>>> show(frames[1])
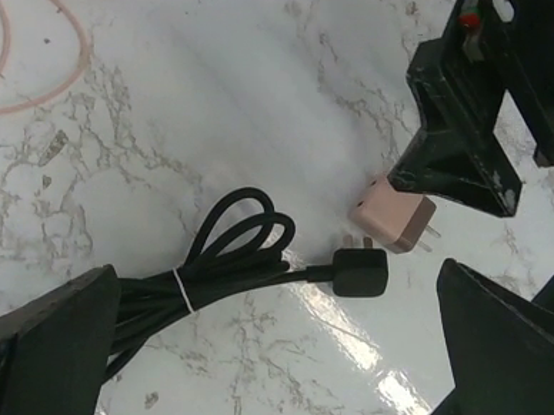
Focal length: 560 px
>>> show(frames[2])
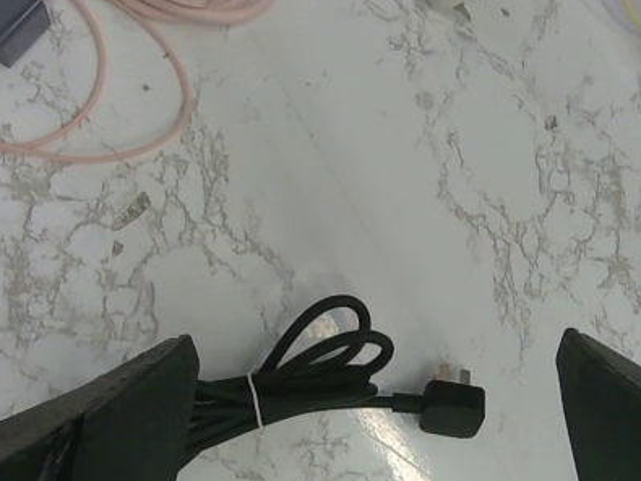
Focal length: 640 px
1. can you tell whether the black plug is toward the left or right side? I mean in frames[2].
right
